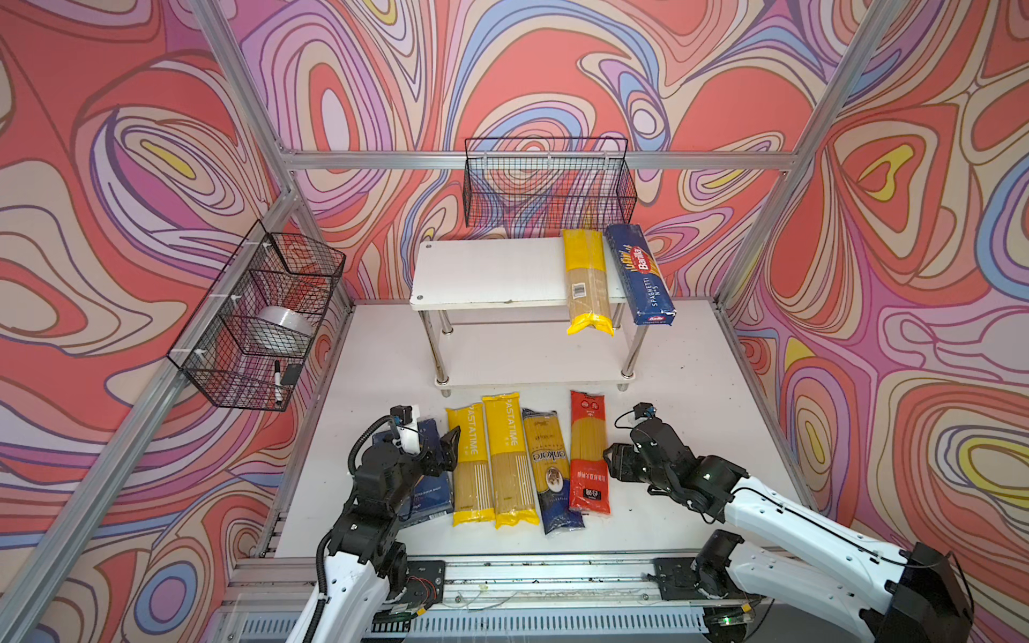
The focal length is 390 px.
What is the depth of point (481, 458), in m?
0.894
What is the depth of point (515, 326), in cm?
108.0
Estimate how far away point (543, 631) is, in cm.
70.5
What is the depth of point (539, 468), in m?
0.870
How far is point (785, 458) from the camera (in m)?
0.960
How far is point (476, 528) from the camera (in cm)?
80.9
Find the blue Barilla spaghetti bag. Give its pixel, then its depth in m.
(653, 309), 0.689 m
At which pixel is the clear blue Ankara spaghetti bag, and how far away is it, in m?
(560, 506), 0.818 m
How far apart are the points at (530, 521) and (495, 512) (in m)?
0.075
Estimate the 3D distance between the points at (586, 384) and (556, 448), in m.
0.177
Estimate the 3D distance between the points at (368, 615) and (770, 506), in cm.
60.4
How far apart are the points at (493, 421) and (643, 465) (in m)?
0.383
